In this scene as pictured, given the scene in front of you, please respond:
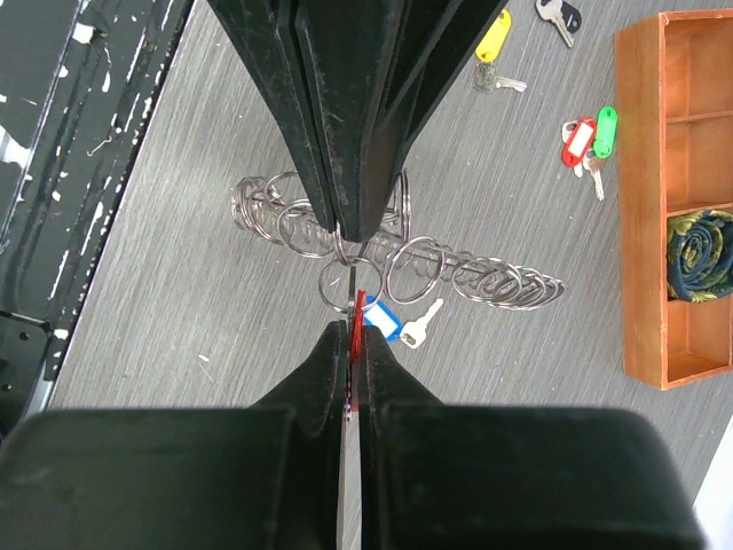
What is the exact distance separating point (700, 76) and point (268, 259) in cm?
45.0

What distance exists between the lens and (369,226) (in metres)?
0.12

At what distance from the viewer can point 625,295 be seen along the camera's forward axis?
46.5 cm

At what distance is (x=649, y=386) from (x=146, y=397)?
1.704 ft

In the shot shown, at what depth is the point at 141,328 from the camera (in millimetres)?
351

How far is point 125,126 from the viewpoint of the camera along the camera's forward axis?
326 millimetres

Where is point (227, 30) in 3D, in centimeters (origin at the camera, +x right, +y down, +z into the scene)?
(-2.5, -4.6, 8.2)

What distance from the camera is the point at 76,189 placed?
32.4 cm

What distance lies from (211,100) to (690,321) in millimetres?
535

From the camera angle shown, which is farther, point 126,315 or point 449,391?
point 449,391

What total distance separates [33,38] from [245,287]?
222mm

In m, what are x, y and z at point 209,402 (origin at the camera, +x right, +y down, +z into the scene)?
(-0.126, 0.102, 0.373)

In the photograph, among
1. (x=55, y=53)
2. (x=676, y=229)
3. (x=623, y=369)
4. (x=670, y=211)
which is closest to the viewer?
(x=55, y=53)

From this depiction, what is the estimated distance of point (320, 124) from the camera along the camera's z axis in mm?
93

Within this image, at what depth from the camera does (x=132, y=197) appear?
33.5 centimetres

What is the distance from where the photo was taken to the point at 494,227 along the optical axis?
0.42m

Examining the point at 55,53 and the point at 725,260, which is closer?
the point at 55,53

